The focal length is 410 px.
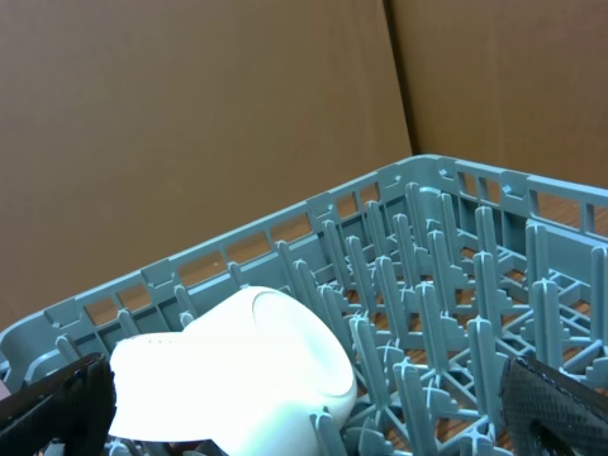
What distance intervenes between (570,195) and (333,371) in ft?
0.78

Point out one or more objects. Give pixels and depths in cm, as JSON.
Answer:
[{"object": "white bowl", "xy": [236, 361], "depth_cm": 22.3}]

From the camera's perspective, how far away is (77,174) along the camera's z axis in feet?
1.74

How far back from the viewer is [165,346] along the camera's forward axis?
27.0cm

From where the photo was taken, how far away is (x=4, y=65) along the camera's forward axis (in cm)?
47.2

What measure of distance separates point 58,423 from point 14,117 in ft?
1.76

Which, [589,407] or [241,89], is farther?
[241,89]

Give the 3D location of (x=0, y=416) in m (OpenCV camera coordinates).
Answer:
(-0.047, 0.029, 0.064)

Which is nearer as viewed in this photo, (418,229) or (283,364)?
(283,364)

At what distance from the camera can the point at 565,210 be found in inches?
13.86

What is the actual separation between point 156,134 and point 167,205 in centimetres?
9.9

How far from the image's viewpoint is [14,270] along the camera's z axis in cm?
53.1

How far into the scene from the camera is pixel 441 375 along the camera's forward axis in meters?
0.30

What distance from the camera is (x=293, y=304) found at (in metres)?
0.27

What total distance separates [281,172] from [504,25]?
0.35 metres

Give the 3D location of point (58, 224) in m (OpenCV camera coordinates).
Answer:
(-0.320, -0.004, 0.537)

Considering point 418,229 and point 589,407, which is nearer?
point 589,407

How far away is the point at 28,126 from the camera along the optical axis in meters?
0.49
